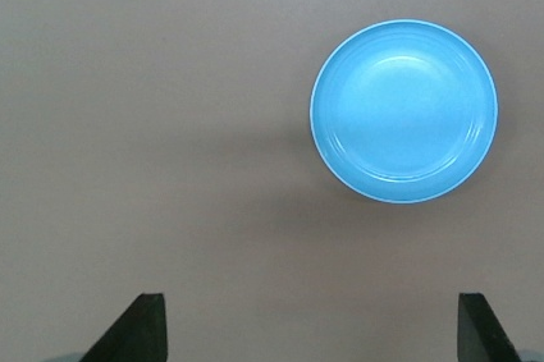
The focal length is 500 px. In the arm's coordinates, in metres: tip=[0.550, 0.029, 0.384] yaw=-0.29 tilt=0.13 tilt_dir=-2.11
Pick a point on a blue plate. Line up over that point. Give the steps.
Blue plate: at (403, 111)
Going straight down, the gripper lands at: (345, 100)
Gap right in the picture ~ 0.063 m
Gap up in the picture ~ -0.014 m
Picture right, in the arm's axes = (cos(yaw), sin(yaw)) = (cos(-0.29), sin(-0.29)) = (0.958, -0.286)
Picture up, in the arm's axes = (-sin(yaw), cos(yaw)) = (0.286, 0.958)
Move = gap right * picture right + gap up * picture up = 0.063 * (0.958, -0.286) + (-0.014) * (0.286, 0.958) = (0.056, -0.031) m
Goal = tip + move = (0.550, 0.029) + (0.056, -0.031) = (0.606, -0.002) m
Distance to move = sqrt(0.056**2 + (-0.031)**2) = 0.064 m
Lined up already (within 0.02 m)? 0.064 >= 0.02, so no
